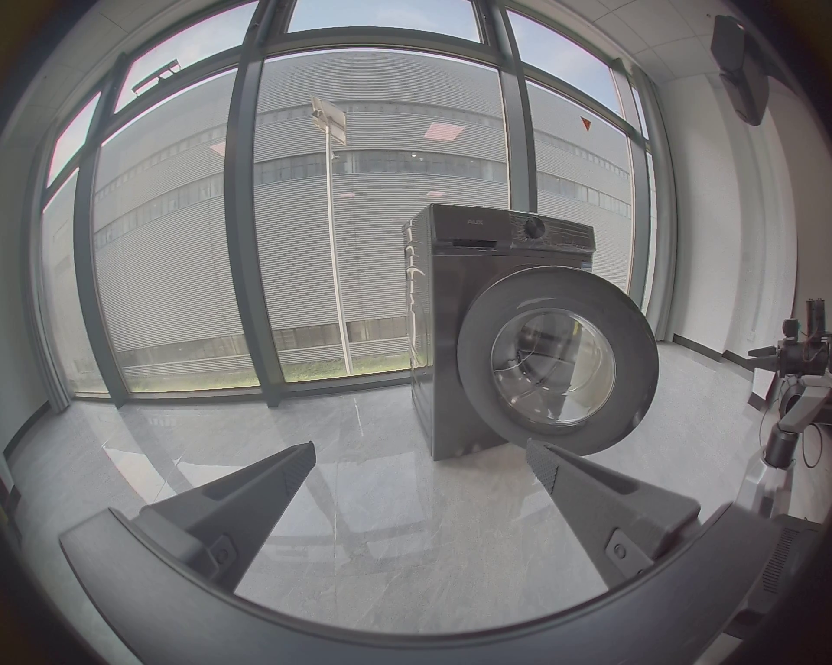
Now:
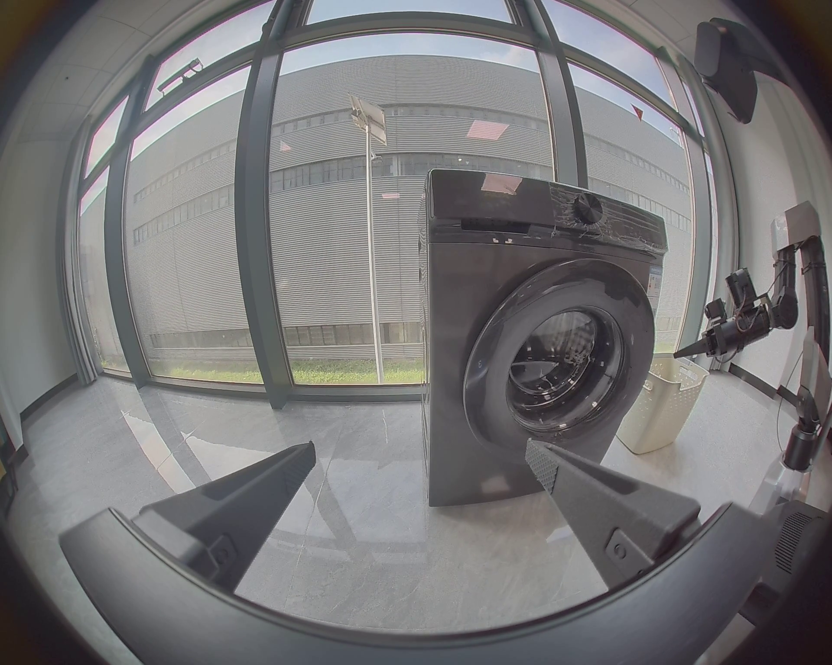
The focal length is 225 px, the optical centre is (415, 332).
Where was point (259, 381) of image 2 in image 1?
[248, 384]
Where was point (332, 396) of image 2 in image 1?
[325, 388]
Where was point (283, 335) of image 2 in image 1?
[273, 336]
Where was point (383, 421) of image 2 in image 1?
[377, 404]
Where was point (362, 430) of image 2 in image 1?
[360, 413]
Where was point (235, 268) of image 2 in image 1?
[222, 274]
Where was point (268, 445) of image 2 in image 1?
[276, 439]
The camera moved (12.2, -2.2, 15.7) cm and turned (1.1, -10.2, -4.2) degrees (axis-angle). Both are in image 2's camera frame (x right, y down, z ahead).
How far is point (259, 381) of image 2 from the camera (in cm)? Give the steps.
In image 1: (248, 384)
Lens distortion: too large to triangulate
Estimated depth ≈ 114.7 cm
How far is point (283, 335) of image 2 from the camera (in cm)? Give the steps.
In image 1: (273, 336)
Lens distortion: too large to triangulate
Estimated depth ≈ 107.3 cm
